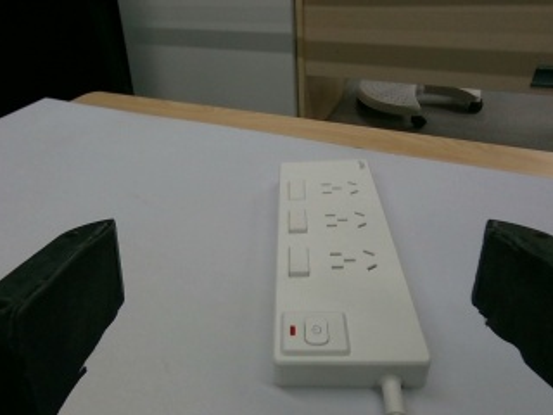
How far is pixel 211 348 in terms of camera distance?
0.790 feet

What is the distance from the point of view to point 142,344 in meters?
0.244

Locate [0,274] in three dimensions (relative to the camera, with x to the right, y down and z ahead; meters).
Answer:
(-0.231, 0.056, 0.304)

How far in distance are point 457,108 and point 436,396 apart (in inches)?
80.95

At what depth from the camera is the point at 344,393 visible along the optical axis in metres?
0.214

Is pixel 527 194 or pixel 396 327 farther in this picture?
pixel 527 194

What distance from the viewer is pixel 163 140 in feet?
1.595

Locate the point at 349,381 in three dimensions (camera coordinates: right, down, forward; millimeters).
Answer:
(41, 98, 212)

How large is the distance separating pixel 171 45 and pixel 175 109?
1.247 meters

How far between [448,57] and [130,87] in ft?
3.924

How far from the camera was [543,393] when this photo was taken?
0.209 meters

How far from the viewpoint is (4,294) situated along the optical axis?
0.059 meters

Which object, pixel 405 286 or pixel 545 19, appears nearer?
pixel 405 286

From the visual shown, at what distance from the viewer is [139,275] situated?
0.967ft

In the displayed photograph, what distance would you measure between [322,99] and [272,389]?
1.723m

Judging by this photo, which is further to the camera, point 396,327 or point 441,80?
point 441,80

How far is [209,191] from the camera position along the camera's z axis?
0.386 metres
